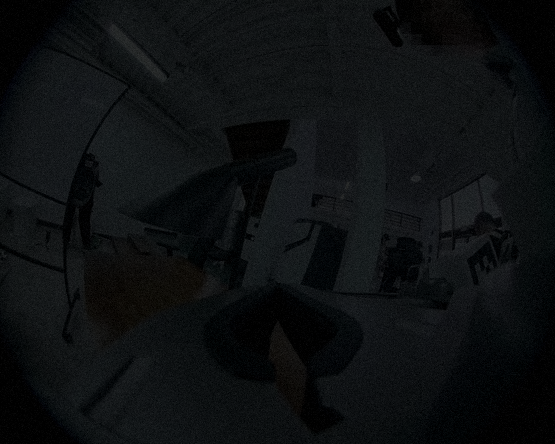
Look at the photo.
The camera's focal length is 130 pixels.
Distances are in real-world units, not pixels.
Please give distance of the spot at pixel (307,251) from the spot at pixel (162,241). About 9.7ft
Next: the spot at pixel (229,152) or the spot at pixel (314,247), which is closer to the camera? The spot at pixel (314,247)
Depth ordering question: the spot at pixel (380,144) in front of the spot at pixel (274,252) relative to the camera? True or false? True
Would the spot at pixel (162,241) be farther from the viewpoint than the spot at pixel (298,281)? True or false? True
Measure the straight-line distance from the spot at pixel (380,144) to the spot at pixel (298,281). About 5.3ft
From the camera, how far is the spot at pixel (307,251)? About 4.5ft
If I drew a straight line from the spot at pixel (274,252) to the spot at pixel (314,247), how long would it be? About 1.9ft
